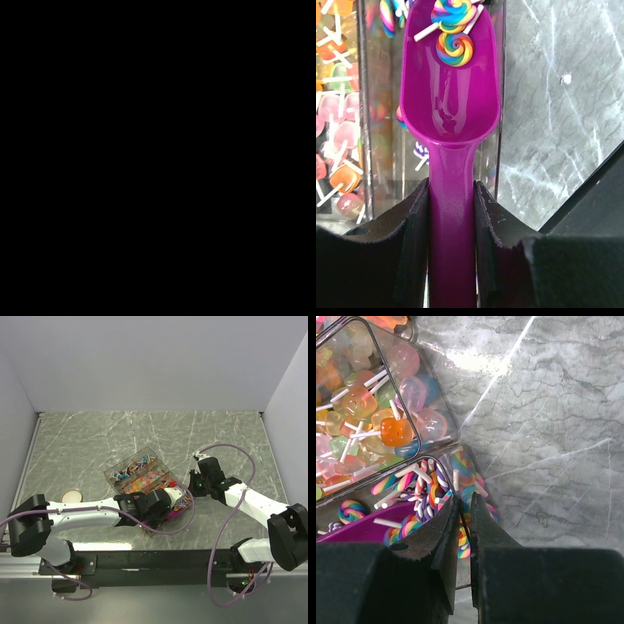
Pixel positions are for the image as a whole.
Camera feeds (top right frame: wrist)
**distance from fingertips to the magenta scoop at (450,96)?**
5.5 cm in a straight line.

